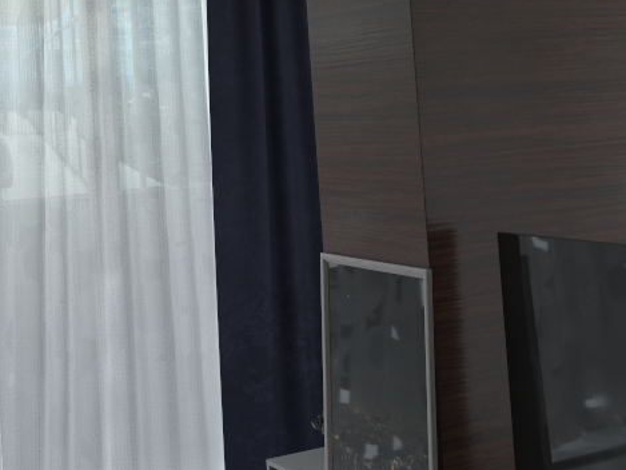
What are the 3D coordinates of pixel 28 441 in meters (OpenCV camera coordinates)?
(-1.03, 0.74, 4.35)

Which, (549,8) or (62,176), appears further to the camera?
(62,176)

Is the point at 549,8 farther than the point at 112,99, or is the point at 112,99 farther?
the point at 112,99

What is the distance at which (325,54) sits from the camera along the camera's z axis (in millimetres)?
3431

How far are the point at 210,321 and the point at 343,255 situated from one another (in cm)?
140

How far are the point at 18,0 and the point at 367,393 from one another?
196 centimetres

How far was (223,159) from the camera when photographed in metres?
4.68

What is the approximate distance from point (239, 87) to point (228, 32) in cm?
23

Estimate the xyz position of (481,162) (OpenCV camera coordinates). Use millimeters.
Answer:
(444, -196, 3218)

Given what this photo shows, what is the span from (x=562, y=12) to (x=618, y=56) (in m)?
0.24

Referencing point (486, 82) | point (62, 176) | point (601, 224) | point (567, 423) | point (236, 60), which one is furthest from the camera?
point (236, 60)

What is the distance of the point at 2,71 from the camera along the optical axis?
4.18m

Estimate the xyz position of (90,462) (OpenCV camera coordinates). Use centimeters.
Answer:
(-83, 83, 449)

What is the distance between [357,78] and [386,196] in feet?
1.12

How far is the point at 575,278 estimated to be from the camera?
115 inches

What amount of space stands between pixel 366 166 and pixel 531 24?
598 mm

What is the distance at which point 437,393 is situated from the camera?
319 centimetres

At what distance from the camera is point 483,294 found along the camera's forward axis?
10.6ft

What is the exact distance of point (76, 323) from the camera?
4.46m

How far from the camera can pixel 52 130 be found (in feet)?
14.2

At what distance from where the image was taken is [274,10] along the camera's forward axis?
4.75 metres

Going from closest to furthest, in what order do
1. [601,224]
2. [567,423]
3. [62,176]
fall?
[567,423] → [601,224] → [62,176]

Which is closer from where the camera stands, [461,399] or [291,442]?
[461,399]
